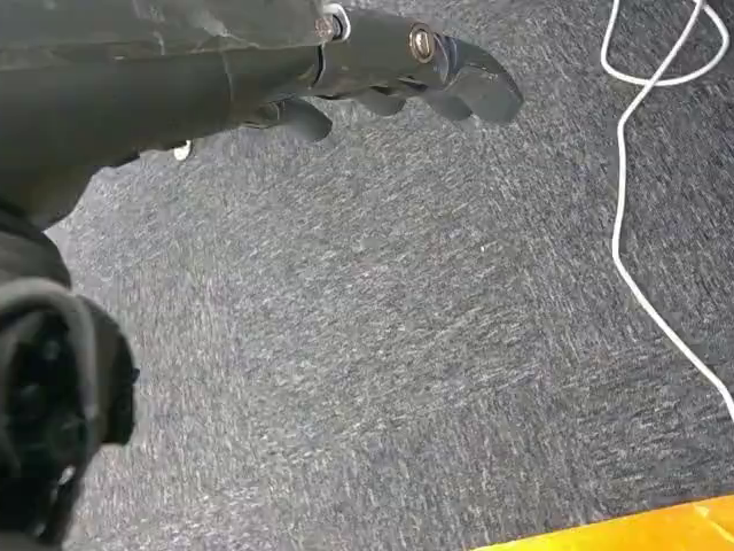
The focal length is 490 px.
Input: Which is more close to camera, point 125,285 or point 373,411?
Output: point 373,411
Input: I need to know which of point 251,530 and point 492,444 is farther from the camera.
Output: point 251,530
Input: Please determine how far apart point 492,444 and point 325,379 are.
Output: 10.7 inches
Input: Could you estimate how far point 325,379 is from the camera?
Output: 29.1 inches
